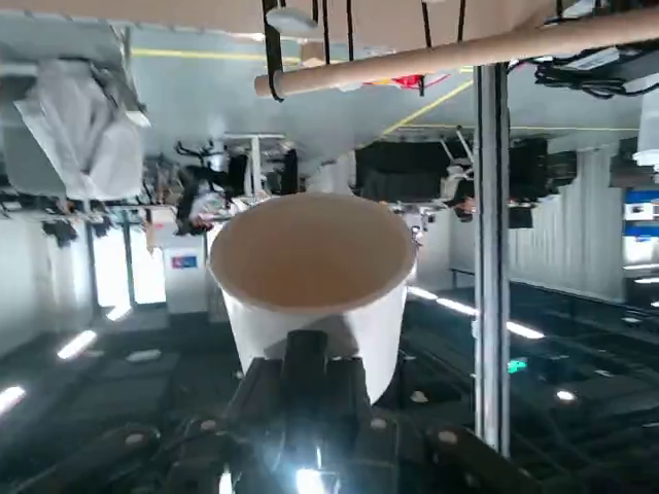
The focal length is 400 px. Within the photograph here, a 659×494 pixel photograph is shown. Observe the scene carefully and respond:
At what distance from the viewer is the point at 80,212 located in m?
5.45

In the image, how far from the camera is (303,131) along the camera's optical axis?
4.04 metres

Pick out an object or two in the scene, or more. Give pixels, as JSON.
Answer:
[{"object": "cup", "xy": [314, 287]}]

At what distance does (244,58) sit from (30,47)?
1.14m

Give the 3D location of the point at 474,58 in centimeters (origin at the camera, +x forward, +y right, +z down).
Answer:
(21.3, 7.6, -10.4)

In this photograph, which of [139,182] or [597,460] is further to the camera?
[597,460]

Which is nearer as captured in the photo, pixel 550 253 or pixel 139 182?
pixel 139 182

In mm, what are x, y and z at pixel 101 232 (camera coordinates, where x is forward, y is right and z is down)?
(6270, -3663, -305)

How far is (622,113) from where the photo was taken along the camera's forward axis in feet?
11.74

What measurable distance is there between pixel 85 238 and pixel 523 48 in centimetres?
729.4

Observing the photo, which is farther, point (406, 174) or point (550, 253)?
point (550, 253)

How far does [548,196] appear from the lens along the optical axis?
5.37 meters

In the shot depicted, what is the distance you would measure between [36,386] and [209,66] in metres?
5.04

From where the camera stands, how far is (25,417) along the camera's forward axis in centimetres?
449.6

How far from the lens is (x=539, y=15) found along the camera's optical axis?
51.6 cm

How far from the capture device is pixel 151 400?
15.882 feet

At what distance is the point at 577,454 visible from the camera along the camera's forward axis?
3506mm

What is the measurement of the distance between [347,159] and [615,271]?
13.736ft
